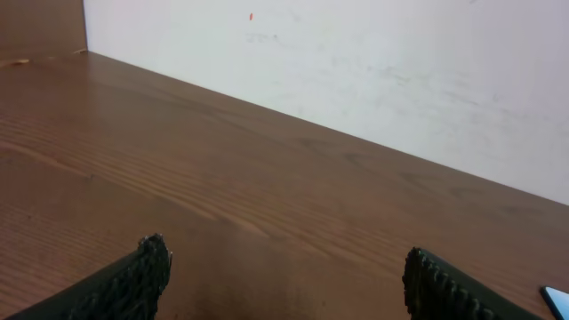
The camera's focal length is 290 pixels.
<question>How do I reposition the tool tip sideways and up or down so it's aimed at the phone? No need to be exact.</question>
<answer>Right: 0.33 metres and down: 0.23 metres</answer>
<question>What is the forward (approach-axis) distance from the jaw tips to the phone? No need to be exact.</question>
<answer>About 0.17 metres</answer>
